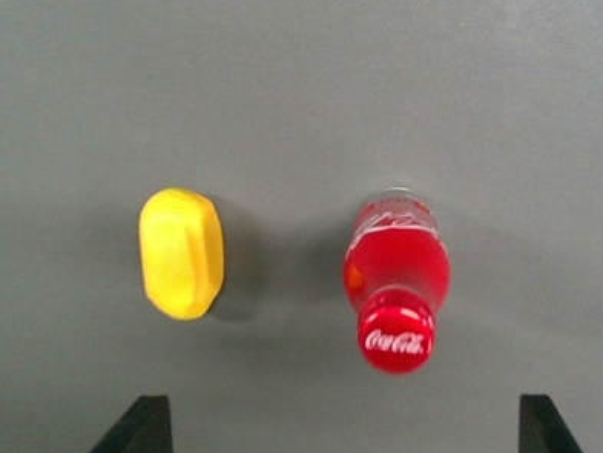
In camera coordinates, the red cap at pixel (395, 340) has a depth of 19.9cm.
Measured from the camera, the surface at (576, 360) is 37.6cm away.
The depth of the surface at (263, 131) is 37.2cm.
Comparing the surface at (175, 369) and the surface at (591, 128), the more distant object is the surface at (175, 369).
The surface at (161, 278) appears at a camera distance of 35.6cm.
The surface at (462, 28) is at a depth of 34.3cm.
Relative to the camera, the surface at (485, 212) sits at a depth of 36.4cm.
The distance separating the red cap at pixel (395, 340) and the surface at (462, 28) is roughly 22.4cm.
